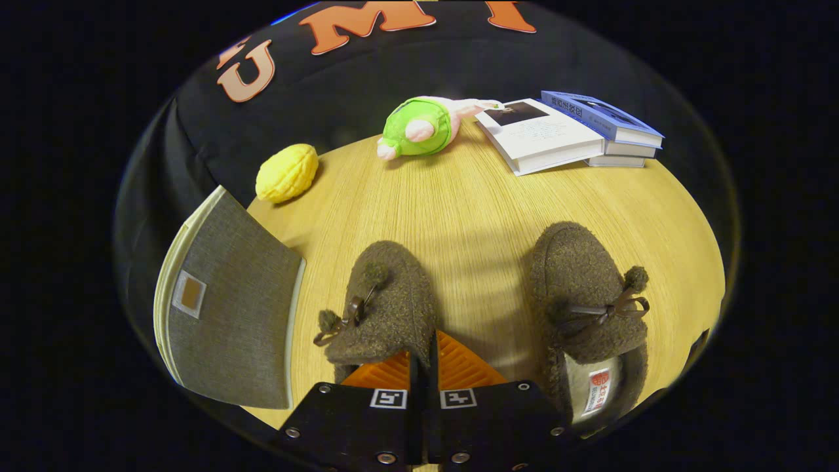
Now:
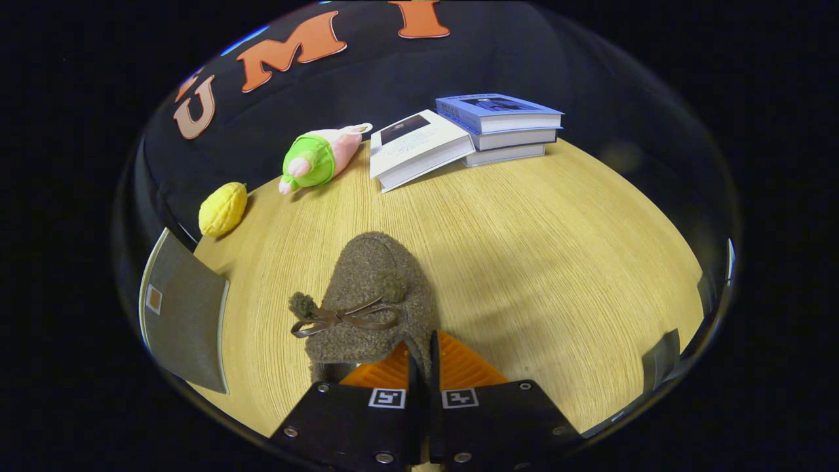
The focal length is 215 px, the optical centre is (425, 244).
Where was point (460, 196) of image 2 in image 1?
[596, 194]
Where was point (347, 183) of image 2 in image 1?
[463, 158]
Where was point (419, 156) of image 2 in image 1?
[560, 146]
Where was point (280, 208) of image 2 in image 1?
[371, 176]
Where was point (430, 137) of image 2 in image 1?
[562, 130]
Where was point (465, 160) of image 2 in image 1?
[590, 159]
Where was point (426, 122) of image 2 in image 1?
[542, 112]
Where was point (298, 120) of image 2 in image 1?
[381, 88]
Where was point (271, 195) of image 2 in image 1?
[349, 161]
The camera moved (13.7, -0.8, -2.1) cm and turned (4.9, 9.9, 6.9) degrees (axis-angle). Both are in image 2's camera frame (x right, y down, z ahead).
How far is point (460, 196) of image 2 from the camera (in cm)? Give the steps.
In image 1: (596, 194)
Lens distortion: too large to triangulate
Depth by eye ≈ 28.4 cm
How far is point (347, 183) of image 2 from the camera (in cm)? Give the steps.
In image 1: (463, 158)
Lens distortion: too large to triangulate
Depth by eye ≈ 37.7 cm
